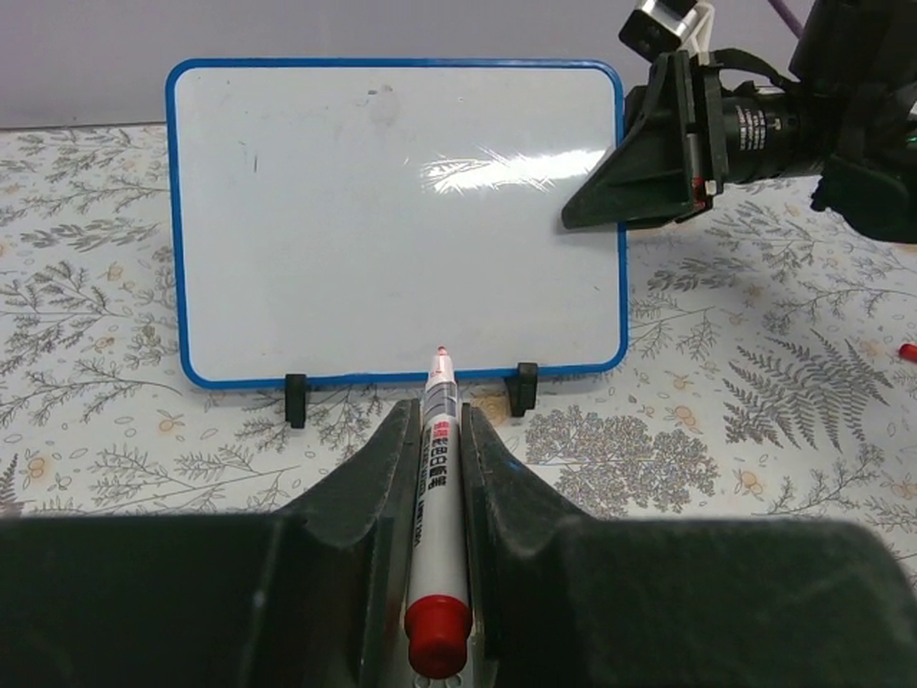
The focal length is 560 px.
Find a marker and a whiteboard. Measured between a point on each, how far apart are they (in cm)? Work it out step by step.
Marker: pixel (437, 617), depth ≈ 8.4 cm
Whiteboard: pixel (367, 207), depth ≈ 36.7 cm
Difference across the image ≈ 14.2 cm
Depth difference = 36.7 − 8.4 = 28.3 cm
Total distance = √(difference across the image² + depth difference²) = √(14.2² + 28.3²) = 31.7 cm
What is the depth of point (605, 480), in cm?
36.9
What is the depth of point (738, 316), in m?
0.457
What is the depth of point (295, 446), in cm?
36.8
